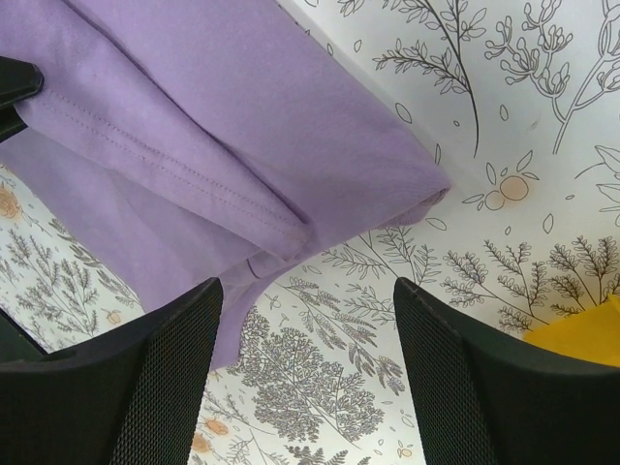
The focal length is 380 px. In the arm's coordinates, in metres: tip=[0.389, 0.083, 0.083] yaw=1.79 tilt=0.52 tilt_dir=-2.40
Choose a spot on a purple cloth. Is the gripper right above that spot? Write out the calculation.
Purple cloth: at (201, 144)
Going straight down, the gripper lands at: (336, 232)
Gap right in the image: about -0.066 m
Gap up in the image: about 0.043 m
Image right, in the arm's axes = (cos(yaw), sin(yaw)) = (cos(1.79), sin(1.79)) = (-0.217, 0.976)
Image up, in the arm's axes = (-sin(yaw), cos(yaw)) = (-0.976, -0.217)
Move = gap right * image right + gap up * image up = -0.066 * (-0.217, 0.976) + 0.043 * (-0.976, -0.217) = (-0.028, -0.074) m
New position = tip + move = (0.389, 0.083) + (-0.028, -0.074) = (0.361, 0.009) m
Distance to move = sqrt((-0.028)^2 + (-0.074)^2) = 0.079 m
Lined up (within 0.02 m)? 0.079 >= 0.02, so no
